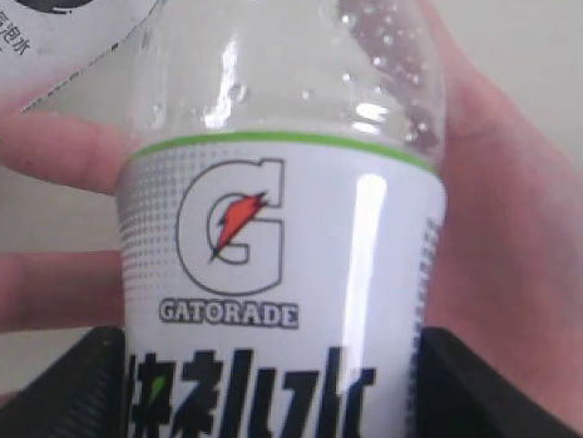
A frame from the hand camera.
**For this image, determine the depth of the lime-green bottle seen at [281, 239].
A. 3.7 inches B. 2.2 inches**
A

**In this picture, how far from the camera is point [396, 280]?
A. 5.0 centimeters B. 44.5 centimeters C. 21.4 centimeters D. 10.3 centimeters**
D

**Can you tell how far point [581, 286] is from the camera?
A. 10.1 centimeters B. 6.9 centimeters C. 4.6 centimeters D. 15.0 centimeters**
D

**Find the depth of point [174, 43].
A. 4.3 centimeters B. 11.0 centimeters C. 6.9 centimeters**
B

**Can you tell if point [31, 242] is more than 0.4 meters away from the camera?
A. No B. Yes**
A

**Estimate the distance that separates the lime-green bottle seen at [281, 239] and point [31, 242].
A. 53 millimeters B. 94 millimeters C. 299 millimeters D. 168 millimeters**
D

